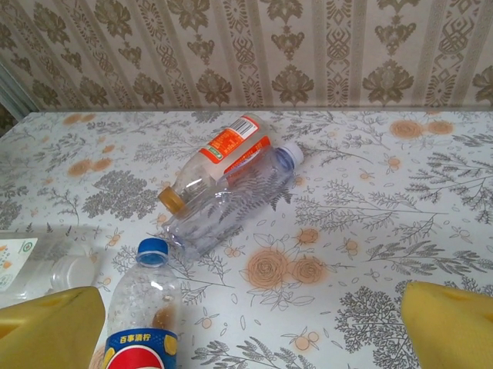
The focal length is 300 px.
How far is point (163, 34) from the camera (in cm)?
48.4
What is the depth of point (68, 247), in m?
0.372
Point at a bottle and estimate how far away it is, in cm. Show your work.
Location: (146, 301)
Edge pixels: (111, 302), (180, 307)
Span in pixels = sqrt((180 - 111)^2 + (307 - 302)^2) = 69 px
True span: about 6.3 cm
Depth = focal length * true span / span in pixels = 300 * 6.3 / 69 = 27.4 cm
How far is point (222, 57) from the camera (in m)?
0.485
